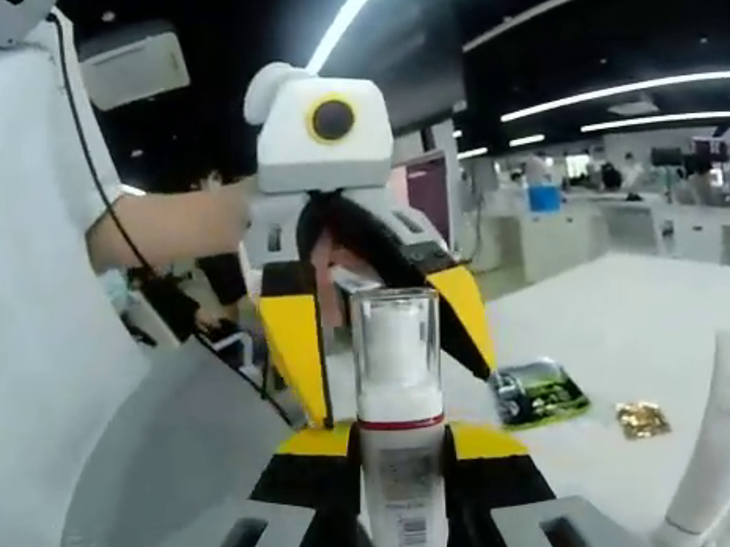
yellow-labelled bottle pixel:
Not in the image
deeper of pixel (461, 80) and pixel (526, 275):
Pixel (526, 275)
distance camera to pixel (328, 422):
4 inches
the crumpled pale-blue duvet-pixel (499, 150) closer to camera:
Not visible
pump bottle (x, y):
(400, 442)
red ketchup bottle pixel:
Can't see any red ketchup bottle
